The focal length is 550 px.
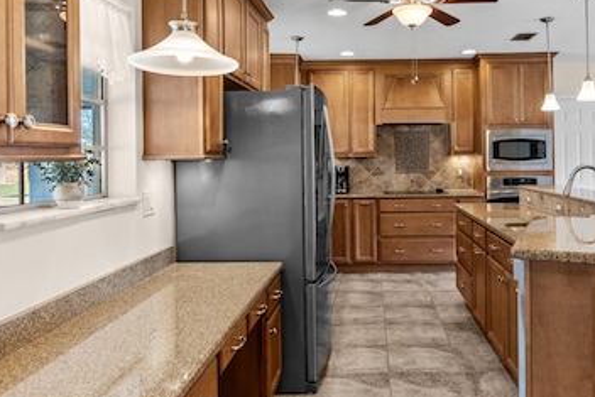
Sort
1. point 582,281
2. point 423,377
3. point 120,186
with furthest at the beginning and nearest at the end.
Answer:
point 423,377, point 120,186, point 582,281

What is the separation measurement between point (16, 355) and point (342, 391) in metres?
1.86

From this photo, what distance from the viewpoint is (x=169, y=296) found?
7.62 feet

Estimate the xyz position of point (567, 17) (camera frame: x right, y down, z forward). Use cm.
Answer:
(220, -147, 411)

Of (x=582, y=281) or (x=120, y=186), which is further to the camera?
(x=120, y=186)

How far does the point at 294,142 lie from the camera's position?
2.95 m

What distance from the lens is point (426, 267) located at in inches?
240

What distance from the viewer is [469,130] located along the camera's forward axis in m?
6.15

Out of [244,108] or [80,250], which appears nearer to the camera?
[80,250]

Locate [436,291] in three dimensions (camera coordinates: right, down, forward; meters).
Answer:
(1.34, 0.88, 5.17)

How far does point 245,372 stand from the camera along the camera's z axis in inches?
106

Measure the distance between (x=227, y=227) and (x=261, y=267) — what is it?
32 cm

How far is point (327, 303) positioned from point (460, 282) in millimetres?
1631

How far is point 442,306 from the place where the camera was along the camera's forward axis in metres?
4.64

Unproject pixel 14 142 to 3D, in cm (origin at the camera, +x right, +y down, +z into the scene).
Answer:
(-56, -12, 118)

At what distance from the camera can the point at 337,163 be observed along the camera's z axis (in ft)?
21.4

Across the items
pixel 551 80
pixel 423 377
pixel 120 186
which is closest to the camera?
pixel 120 186

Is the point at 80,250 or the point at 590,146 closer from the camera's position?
the point at 80,250

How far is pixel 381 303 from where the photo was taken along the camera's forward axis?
487cm

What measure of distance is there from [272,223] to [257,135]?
48 centimetres

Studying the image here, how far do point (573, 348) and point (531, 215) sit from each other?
221cm

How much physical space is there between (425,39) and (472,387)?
3.25 m

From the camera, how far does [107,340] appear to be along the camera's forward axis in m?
1.81
